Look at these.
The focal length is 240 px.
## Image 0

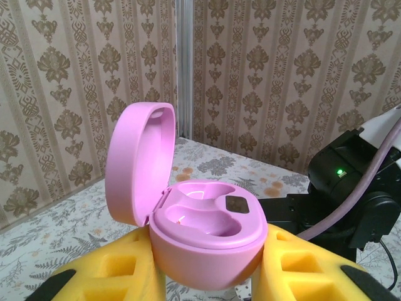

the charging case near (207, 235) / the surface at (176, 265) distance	1.2 centimeters
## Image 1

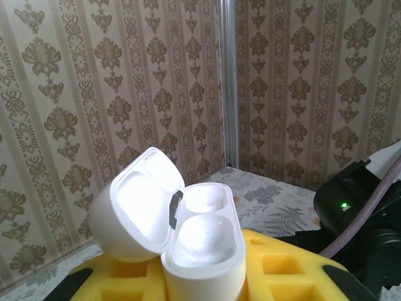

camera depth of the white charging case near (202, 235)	6.8 centimeters
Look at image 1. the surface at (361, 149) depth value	66.8 centimeters
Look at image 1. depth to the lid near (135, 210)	5.9 centimeters
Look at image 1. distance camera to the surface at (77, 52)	52.7 centimeters
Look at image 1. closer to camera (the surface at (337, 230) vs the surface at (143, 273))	The surface at (143, 273)
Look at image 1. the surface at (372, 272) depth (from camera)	19.2 centimeters
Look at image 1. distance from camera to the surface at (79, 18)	51.7 centimeters
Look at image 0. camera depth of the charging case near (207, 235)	6.8 centimeters
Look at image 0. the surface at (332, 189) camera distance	22.6 centimeters
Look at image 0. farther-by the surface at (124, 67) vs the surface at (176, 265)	59.7 centimeters
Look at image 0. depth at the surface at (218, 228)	8.1 centimeters
